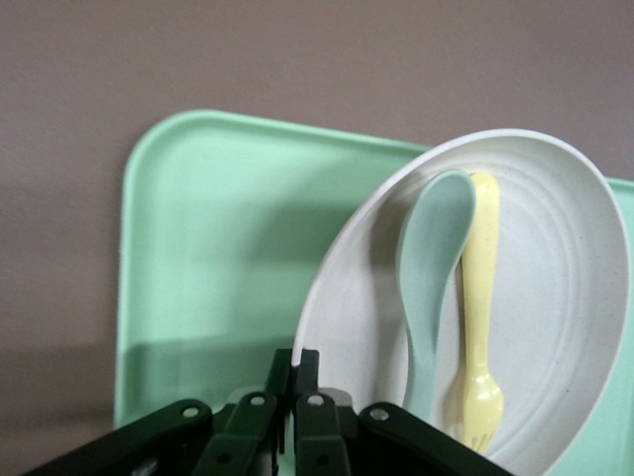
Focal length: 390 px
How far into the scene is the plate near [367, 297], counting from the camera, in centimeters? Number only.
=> 17.1
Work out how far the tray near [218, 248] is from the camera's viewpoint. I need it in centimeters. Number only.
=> 17.1
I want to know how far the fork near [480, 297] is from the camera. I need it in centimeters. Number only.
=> 18.8
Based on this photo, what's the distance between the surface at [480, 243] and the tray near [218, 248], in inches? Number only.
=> 4.8
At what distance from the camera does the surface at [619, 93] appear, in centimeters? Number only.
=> 26.1
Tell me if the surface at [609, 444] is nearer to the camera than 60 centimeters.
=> yes
